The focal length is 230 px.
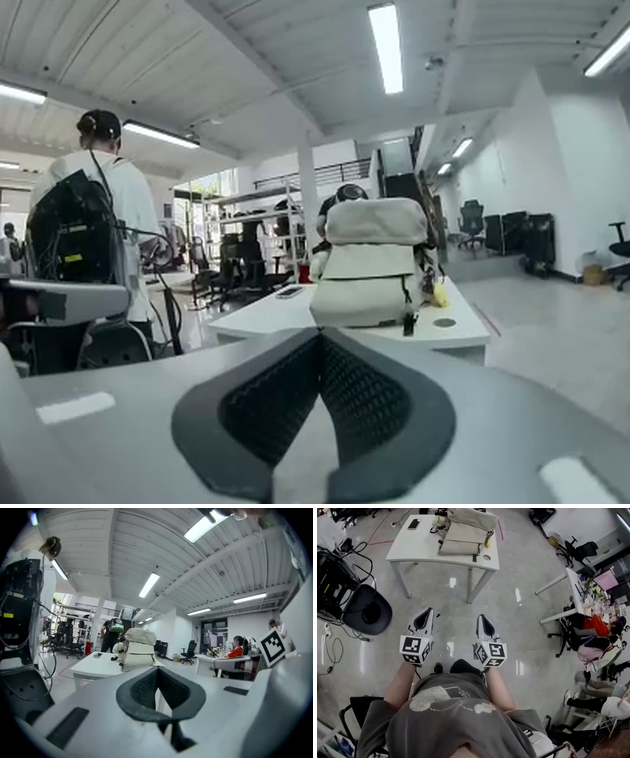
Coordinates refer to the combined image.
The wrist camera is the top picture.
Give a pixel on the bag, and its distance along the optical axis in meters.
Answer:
(367, 262), 0.613 meters

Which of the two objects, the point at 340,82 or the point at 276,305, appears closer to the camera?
the point at 276,305

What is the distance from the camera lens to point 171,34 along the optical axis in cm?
128.1

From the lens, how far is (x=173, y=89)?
2.039m

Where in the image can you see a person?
(139,198)

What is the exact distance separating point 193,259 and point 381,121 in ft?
12.666

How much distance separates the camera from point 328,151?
4.564 metres

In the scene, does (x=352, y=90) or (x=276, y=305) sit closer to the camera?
(x=276, y=305)

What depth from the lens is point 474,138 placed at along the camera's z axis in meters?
3.770

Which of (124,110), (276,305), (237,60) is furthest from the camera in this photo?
(124,110)

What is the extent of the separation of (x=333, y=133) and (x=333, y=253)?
356.1cm

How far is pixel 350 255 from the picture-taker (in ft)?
2.113

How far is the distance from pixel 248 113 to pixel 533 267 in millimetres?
4671

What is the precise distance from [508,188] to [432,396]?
4.666 metres

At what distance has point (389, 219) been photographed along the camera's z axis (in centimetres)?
60.7

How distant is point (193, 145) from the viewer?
2828 mm

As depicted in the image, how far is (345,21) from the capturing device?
55.73 inches

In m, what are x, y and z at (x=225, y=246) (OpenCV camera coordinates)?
(-1.346, -0.060, 3.376)

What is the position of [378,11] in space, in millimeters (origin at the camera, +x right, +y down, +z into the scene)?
(418, -1577, 1007)
